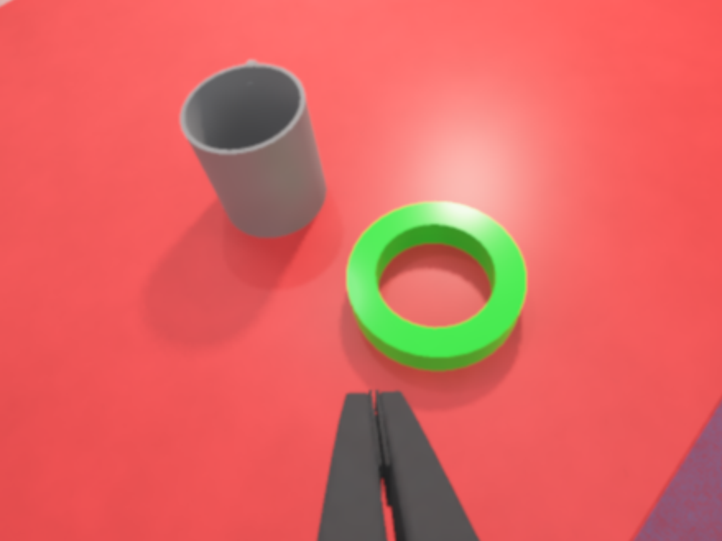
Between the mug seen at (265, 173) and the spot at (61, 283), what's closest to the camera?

the mug seen at (265, 173)

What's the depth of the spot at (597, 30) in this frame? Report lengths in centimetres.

47.0 centimetres

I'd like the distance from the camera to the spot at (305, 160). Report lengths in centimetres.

34.7 centimetres

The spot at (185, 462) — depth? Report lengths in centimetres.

31.3 centimetres

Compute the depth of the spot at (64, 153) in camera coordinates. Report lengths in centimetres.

45.7 centimetres

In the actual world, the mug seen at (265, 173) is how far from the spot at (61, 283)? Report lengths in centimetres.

18.8 centimetres

